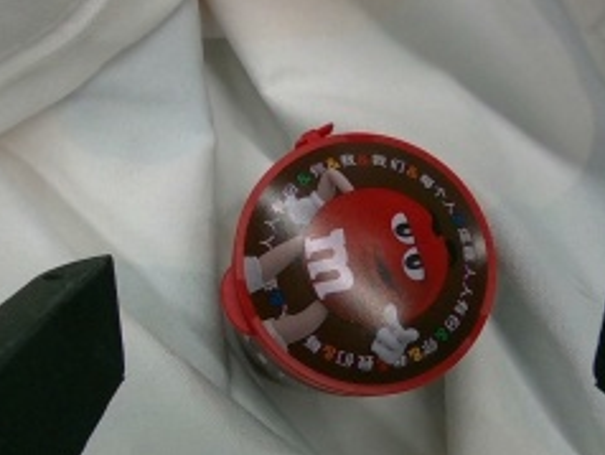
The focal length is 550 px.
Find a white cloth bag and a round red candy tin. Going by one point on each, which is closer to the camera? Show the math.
White cloth bag: pixel (29, 125), depth ≈ 17.6 cm
Round red candy tin: pixel (359, 280), depth ≈ 12.7 cm
Comparison: 12.7 < 17.6
Answer: round red candy tin
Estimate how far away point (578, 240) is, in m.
0.167
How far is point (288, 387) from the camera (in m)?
0.185
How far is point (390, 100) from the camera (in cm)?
18.0
